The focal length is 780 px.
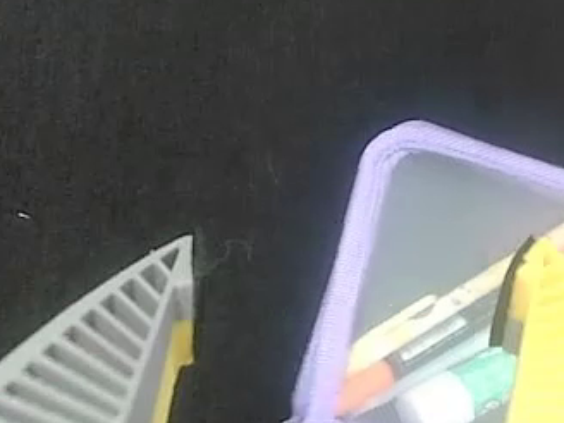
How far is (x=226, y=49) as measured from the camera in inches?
11.94

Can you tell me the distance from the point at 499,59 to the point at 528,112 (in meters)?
0.026

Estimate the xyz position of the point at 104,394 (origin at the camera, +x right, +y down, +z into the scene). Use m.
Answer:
(-0.021, 0.022, 0.098)

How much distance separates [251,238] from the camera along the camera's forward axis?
302mm

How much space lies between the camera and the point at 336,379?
296mm

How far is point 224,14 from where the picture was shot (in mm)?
304

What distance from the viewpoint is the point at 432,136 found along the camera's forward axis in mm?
310

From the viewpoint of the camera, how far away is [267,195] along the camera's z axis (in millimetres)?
304

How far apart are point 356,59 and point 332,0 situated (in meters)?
0.026

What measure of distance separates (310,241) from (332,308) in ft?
0.089

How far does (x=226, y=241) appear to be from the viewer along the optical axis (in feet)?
0.985

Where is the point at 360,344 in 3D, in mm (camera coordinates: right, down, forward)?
(29, 50, 300)

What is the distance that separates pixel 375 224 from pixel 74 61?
0.428 feet

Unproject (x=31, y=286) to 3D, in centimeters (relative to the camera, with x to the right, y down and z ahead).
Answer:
(-8.9, 2.6, 28.6)

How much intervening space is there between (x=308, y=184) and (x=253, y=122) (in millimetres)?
33

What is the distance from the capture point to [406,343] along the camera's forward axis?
0.303 m

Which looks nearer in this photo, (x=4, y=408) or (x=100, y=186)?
(x=4, y=408)

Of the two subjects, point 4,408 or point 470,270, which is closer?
point 4,408

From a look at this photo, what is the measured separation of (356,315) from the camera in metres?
0.300

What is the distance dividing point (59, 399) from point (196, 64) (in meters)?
0.220
